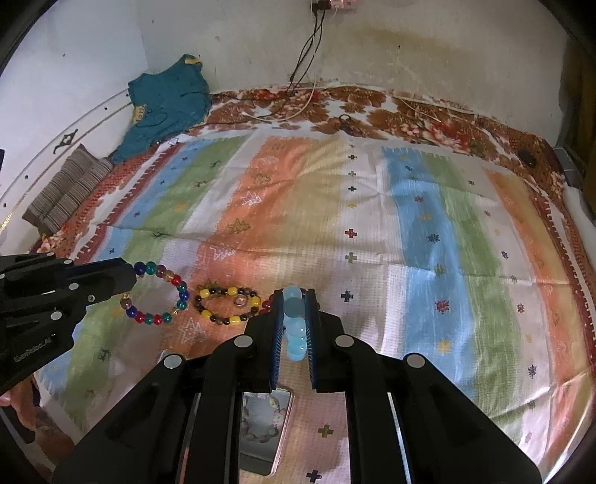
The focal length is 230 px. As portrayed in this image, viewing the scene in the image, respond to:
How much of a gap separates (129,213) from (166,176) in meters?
0.143

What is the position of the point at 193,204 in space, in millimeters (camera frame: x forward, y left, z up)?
(425, 211, 78)

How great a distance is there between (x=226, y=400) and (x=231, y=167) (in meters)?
0.519

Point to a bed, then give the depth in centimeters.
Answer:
[335, 194], 42.0 centimeters

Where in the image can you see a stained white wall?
(428,48)

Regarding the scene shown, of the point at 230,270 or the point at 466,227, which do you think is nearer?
the point at 230,270

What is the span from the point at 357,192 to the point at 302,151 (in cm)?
19.5

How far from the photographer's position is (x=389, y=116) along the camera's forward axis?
64.1 centimetres

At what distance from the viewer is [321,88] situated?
749 mm

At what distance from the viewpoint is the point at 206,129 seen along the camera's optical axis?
2.274 ft

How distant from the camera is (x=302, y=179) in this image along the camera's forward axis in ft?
1.496

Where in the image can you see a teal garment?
(164, 101)

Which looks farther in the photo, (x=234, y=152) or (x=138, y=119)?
(x=138, y=119)

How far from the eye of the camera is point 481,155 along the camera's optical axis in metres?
0.532

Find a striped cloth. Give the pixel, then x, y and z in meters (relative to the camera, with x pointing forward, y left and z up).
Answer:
(298, 223), at (0.374, -0.001, 0.032)

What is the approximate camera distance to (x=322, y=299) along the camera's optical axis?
11.52 inches

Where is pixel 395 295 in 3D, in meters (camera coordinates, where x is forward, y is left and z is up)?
(0.281, -0.129, -0.068)

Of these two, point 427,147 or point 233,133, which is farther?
point 233,133

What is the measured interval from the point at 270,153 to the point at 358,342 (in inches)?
20.64

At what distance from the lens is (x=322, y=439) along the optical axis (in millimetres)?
171

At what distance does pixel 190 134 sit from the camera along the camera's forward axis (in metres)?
0.680
